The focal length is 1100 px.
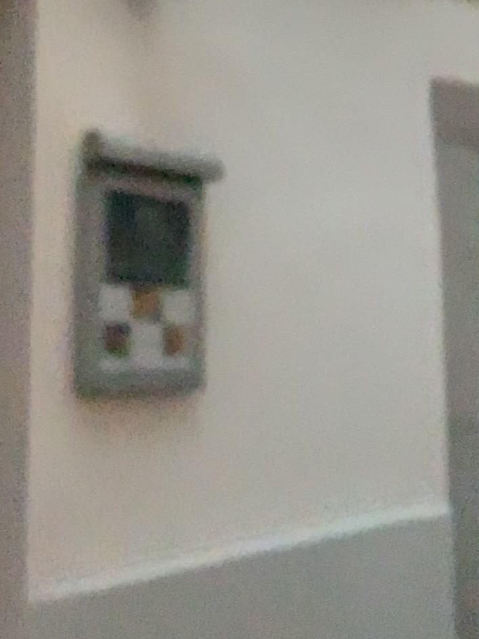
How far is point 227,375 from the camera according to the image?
113 inches

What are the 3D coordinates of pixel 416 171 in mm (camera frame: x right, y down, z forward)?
(602, -502, 3707)

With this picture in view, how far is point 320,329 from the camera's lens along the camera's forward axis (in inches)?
126

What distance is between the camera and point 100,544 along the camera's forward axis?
2562 millimetres

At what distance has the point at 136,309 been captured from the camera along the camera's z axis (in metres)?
2.56

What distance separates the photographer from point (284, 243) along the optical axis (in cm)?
310

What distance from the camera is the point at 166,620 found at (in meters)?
2.65

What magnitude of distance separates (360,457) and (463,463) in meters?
0.59

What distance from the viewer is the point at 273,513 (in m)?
3.03

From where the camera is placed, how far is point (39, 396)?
2425 millimetres

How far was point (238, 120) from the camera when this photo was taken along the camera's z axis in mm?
2964

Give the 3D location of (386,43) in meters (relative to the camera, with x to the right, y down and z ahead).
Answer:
(0.48, -0.91, 3.59)

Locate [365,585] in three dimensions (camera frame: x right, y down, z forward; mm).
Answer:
(374, 784, 3294)
